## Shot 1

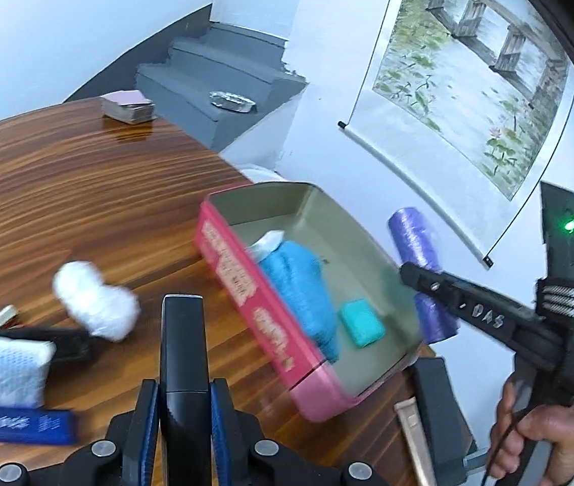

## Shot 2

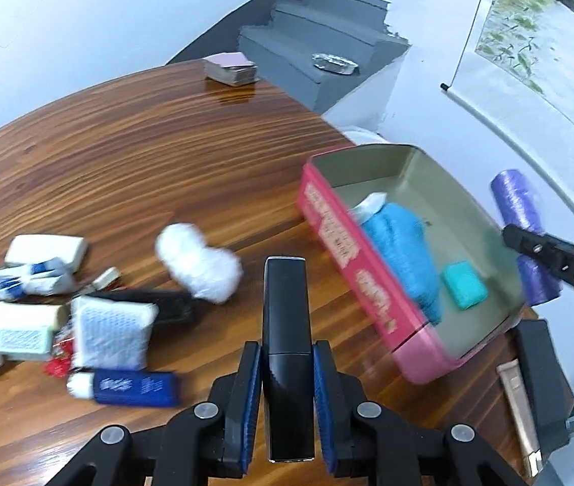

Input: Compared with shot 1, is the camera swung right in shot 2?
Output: No.
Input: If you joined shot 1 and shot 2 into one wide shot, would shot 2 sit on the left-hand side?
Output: Yes.
